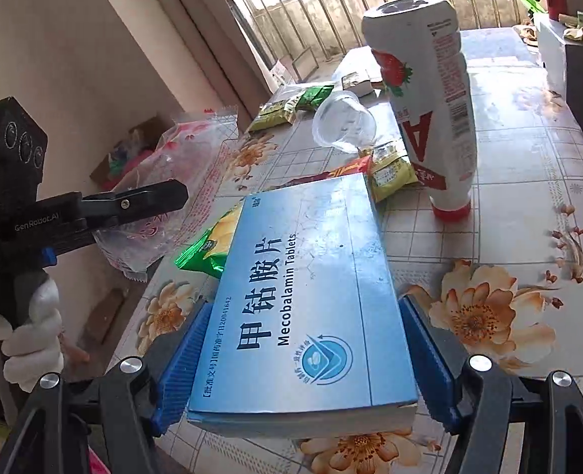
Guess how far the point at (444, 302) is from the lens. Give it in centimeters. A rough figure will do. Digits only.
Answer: 23
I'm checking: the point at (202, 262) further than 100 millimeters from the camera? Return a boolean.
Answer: True
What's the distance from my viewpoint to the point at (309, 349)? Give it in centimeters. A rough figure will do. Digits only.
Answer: 9
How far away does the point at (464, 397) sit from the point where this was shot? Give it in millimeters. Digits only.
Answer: 64
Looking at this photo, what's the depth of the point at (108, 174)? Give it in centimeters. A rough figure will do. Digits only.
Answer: 134
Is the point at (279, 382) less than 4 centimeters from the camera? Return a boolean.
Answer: False
